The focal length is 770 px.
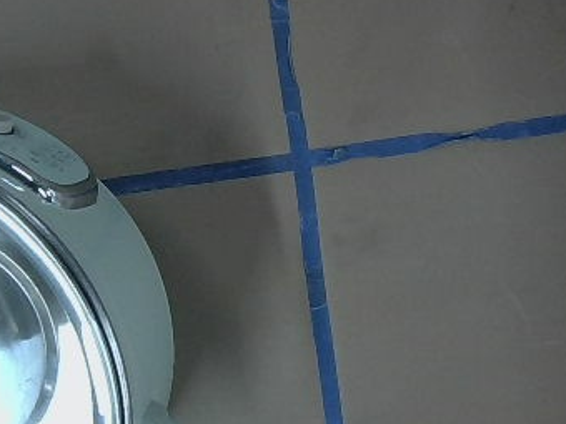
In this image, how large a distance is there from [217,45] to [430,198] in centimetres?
14.4

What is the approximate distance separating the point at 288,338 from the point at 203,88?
148 mm

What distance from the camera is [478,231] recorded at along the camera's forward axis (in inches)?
16.97

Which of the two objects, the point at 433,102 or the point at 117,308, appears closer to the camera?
the point at 117,308

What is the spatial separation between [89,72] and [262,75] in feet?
0.309

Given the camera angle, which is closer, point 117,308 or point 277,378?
point 117,308

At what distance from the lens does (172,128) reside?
41.9 cm

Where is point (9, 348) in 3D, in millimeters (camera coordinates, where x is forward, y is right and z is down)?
(394, -141, 70)

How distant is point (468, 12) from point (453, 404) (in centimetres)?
21.9

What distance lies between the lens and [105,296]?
31.4cm

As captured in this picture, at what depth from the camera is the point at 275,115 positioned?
1.375ft

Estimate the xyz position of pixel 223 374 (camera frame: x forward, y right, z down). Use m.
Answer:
(0.440, -0.034, 0.093)

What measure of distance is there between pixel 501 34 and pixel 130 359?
0.846ft

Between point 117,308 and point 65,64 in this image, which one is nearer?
point 117,308

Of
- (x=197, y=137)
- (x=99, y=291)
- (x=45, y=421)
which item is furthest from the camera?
(x=197, y=137)

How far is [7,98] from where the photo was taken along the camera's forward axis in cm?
41.4

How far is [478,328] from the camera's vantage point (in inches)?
17.29

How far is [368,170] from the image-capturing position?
0.425 metres

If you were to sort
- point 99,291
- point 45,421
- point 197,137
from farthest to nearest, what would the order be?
point 197,137, point 45,421, point 99,291

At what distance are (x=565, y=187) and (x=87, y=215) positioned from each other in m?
0.258

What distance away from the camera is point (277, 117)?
419mm

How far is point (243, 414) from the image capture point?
44.3 cm

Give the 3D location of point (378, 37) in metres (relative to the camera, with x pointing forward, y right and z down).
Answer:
(0.414, 0.052, -0.094)
